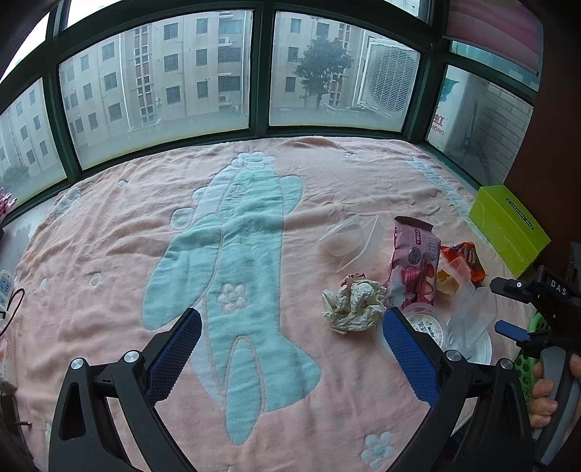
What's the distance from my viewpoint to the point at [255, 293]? 257mm
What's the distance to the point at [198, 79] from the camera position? 430mm
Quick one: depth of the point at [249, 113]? 546mm
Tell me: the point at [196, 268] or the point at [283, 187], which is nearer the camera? The point at [196, 268]
